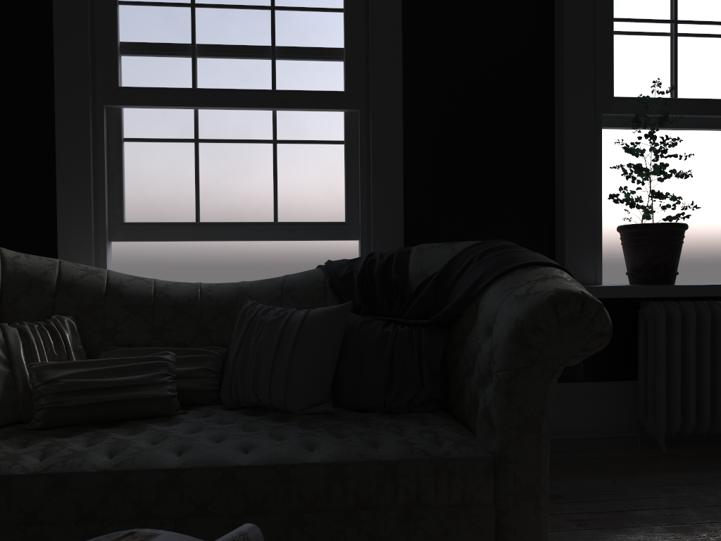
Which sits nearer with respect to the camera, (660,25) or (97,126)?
(97,126)

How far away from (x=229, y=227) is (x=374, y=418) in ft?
5.17

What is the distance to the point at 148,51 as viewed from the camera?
11.0 ft

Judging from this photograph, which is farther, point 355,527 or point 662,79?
point 662,79

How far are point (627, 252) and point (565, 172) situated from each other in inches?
23.0

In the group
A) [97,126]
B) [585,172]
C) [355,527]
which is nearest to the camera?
[355,527]

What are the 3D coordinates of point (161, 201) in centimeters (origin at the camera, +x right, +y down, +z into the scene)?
(-109, -45, 343)

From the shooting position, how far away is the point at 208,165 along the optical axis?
3.46 m

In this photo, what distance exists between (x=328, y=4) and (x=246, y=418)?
7.66ft

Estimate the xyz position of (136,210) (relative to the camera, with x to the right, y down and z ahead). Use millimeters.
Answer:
(-1224, -394, 3418)

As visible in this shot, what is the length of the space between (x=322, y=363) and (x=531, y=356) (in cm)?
86

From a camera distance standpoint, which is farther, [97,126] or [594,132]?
[594,132]

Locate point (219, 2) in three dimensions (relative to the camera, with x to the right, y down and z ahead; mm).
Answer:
(-767, -1524, 3392)

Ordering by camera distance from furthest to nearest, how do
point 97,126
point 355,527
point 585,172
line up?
point 585,172 → point 97,126 → point 355,527

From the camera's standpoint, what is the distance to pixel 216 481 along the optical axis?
6.19 feet

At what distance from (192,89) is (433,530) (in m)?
2.56

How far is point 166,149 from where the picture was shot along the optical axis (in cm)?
343

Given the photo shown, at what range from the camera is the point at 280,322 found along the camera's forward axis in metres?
2.56

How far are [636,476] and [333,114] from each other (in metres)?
2.45

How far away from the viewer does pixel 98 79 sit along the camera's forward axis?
130 inches

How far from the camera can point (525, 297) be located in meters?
2.06

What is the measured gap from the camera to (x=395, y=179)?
346 centimetres

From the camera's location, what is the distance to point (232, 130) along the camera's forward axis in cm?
346
